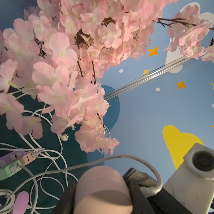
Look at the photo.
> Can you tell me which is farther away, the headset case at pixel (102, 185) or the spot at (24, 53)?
the spot at (24, 53)
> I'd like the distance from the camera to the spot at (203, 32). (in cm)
That's 27.5 cm.
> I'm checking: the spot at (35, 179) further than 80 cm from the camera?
No.
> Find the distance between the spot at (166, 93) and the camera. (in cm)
It's about 78.0 cm away.
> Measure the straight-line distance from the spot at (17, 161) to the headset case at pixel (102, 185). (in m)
0.327 m
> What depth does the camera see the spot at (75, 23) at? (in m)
I'd estimate 0.252 m.
